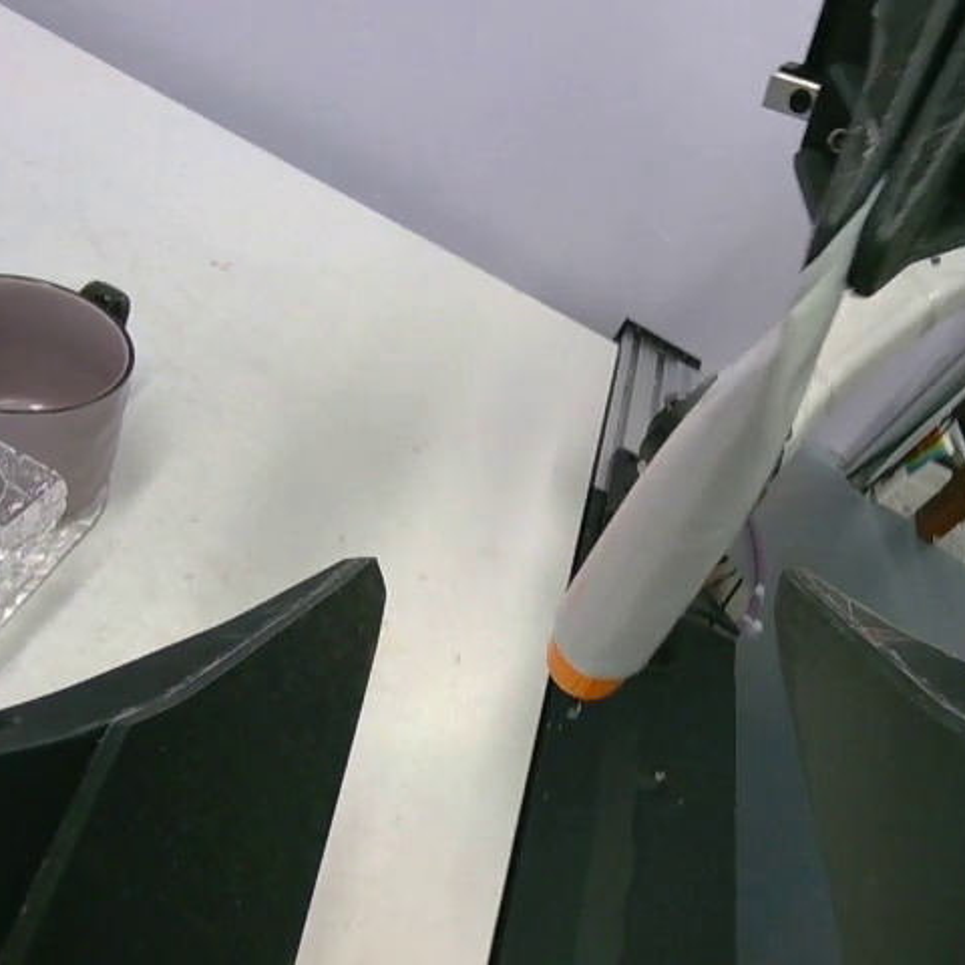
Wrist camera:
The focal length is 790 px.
Operator: Say how far the tool tip is from the mauve mug at x=49, y=352.
a) 0.650 m
b) 1.129 m
c) 0.374 m
Robot: c
